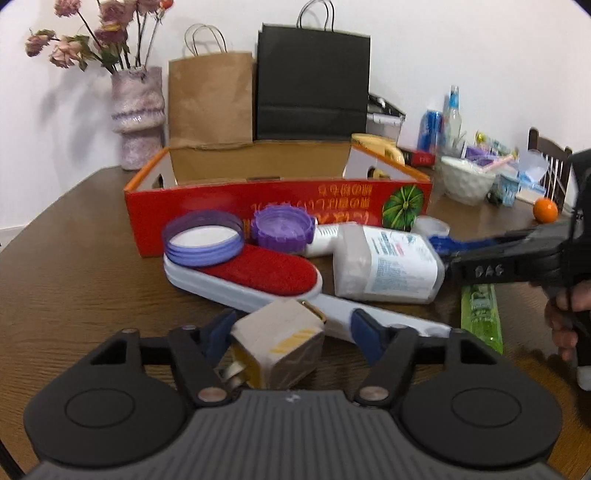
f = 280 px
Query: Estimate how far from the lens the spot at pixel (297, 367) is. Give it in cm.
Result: Depth: 13.3cm.
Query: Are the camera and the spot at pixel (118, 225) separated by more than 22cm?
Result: Yes
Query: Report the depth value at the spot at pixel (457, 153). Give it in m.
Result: 0.679m.
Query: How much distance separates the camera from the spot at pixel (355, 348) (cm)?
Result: The spot at pixel (355, 348) sits about 17.4cm away.
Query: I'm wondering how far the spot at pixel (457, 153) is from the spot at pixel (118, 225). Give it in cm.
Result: Somewhere around 84.0cm.
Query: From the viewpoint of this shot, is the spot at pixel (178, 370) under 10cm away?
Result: Yes
